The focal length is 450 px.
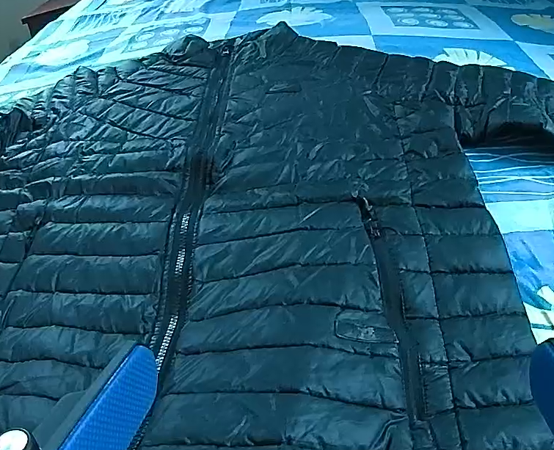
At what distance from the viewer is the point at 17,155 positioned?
1.533 ft

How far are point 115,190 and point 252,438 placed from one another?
26.6cm

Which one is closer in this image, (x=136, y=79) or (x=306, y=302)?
(x=306, y=302)

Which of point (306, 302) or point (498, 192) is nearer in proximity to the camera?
point (306, 302)

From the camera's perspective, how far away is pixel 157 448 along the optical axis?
0.207 meters

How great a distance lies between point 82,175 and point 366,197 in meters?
0.273

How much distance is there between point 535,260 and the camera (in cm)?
31.9

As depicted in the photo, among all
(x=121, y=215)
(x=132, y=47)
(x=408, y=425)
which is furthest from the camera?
(x=132, y=47)

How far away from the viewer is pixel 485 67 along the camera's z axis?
0.450 m

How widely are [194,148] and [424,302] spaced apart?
0.868 feet

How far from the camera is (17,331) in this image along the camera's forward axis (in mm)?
282

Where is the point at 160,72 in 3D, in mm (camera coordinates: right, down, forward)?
(-165, -206, 582)

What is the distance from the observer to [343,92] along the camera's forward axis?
478 millimetres

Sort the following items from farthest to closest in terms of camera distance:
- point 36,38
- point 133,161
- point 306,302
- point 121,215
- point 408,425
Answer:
point 36,38
point 133,161
point 121,215
point 306,302
point 408,425

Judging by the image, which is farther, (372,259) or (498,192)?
(498,192)

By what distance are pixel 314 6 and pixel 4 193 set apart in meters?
0.676

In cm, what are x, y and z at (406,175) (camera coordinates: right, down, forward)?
(10.7, -4.1, 36.3)

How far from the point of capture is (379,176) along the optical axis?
0.367 meters

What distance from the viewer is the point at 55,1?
1.732 m

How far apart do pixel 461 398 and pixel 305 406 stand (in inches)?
3.43

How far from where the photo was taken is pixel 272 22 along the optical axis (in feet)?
2.510

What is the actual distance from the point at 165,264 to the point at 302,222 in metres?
0.107

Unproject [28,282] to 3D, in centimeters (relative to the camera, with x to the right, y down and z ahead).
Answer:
(-19.8, 4.5, 31.7)
